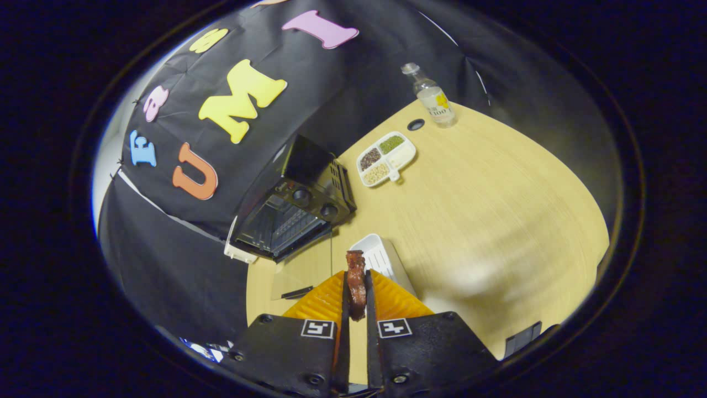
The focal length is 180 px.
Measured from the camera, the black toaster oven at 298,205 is 34.7 cm away.
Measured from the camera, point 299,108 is 56.4 cm away.
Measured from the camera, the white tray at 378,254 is 29.8 cm away.
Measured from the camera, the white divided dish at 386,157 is 43.0 cm away.
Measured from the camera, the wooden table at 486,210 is 22.6 cm away.
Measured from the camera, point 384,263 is 27.9 cm away.
